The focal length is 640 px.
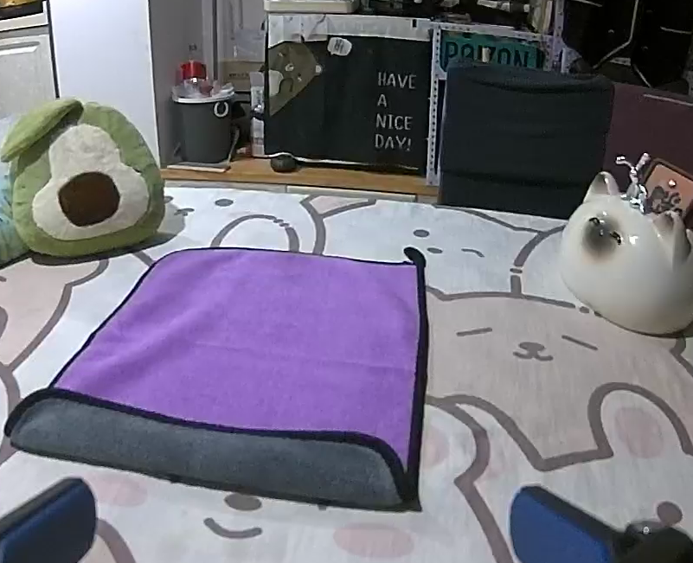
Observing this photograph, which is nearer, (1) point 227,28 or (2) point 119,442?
(2) point 119,442

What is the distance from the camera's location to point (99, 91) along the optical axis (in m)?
2.287

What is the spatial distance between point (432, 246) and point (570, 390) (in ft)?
0.889

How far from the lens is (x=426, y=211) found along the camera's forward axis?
0.819 metres

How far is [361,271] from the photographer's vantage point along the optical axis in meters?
0.661

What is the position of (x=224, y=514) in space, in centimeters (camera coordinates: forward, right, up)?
(38.1, -7.6, -14.6)

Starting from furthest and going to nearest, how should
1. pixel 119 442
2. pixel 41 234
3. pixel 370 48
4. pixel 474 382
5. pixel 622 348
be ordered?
pixel 370 48
pixel 41 234
pixel 622 348
pixel 474 382
pixel 119 442

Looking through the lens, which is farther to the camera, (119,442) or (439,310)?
(439,310)

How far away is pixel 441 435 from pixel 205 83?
2.228 m

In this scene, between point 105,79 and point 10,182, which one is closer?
point 10,182

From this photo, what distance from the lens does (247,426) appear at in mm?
450

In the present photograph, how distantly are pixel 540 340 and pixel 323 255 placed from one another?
24.6 centimetres

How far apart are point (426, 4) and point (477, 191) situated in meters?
1.064

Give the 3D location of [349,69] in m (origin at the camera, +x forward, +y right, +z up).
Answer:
(2.238, 0.016, 0.765)

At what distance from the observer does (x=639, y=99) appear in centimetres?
179.2

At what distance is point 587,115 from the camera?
131.9cm

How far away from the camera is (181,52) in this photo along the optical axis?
95.00 inches

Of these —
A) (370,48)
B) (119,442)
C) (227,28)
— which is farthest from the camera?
(227,28)

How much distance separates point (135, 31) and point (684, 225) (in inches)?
83.48

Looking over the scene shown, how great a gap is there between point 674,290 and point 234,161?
2132mm

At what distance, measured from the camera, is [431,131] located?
225.4cm

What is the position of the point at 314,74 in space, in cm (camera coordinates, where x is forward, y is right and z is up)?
(227.4, -10.9, 75.9)

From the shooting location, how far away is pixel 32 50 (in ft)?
7.352
